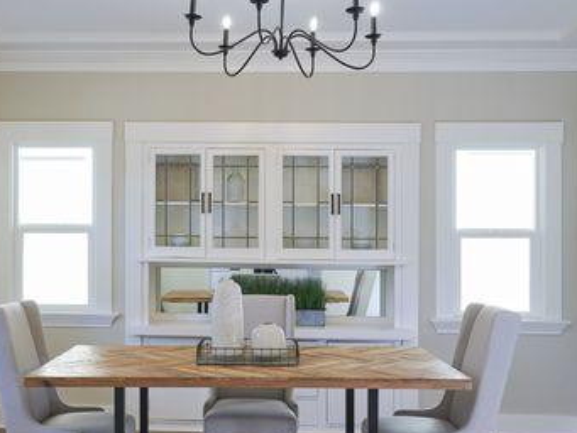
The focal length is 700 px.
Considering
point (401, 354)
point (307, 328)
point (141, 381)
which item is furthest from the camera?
point (307, 328)

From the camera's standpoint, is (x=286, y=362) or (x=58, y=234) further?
(x=58, y=234)

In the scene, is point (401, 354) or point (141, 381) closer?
point (141, 381)

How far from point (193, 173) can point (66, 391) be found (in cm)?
178

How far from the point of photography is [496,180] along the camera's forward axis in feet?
16.3

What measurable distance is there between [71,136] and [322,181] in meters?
1.75

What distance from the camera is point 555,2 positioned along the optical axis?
13.5 ft

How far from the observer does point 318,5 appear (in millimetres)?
4097

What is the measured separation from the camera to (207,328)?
4751mm

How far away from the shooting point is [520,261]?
493cm

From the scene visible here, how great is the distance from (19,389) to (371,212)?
2660 millimetres

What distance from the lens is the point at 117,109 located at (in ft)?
15.9

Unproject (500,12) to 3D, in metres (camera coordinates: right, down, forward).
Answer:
(1.24, -1.20, 4.25)

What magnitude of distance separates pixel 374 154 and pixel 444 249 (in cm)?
80

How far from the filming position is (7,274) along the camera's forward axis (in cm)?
475

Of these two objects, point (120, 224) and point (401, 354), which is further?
point (120, 224)

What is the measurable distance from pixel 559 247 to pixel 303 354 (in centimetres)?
229

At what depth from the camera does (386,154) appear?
4.86 meters

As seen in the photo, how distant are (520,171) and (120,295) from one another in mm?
2890

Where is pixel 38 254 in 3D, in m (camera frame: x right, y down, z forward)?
(-1.75, 0.27, 4.83)

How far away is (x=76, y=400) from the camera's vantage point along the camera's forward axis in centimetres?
483

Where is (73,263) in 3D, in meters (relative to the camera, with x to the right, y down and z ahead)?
(-1.50, 0.33, 4.84)

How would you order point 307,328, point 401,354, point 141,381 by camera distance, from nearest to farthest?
point 141,381
point 401,354
point 307,328
